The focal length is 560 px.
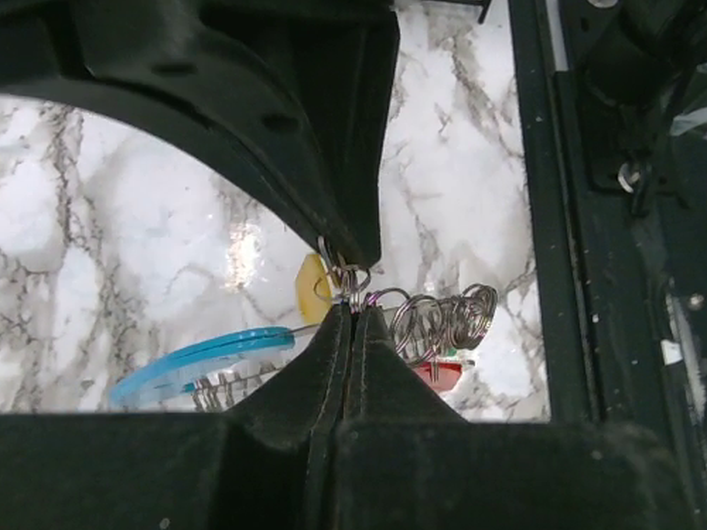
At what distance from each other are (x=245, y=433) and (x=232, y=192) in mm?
344

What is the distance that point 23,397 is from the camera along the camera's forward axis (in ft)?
1.040

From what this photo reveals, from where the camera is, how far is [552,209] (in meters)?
0.400

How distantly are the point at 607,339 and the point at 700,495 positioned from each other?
0.348 ft

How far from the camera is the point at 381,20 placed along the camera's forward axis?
0.150 m

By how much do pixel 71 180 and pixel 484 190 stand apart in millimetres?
277

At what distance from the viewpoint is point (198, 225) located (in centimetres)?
36.2

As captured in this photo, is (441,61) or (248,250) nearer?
(248,250)

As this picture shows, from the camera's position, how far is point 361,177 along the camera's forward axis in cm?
17.2

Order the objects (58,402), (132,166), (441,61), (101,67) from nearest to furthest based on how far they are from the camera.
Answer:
(101,67) < (58,402) < (132,166) < (441,61)

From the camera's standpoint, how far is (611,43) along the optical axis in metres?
0.386

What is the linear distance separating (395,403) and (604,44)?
402 millimetres

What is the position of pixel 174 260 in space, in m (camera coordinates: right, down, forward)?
(-0.111, -0.003, 0.352)

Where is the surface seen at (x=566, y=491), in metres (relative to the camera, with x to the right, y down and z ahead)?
(0.012, 0.013, 0.031)

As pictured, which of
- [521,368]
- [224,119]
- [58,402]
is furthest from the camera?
[521,368]

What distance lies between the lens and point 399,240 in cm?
37.1

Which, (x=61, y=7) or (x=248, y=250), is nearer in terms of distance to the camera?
(x=61, y=7)

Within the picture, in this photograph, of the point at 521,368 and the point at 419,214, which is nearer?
the point at 521,368

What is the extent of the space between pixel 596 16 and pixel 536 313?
0.274 meters

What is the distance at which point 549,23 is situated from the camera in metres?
0.456

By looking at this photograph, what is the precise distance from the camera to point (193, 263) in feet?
1.157

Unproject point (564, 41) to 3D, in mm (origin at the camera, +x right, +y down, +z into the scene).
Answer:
(177, -187, 448)

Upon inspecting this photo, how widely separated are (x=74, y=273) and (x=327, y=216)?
0.247 m
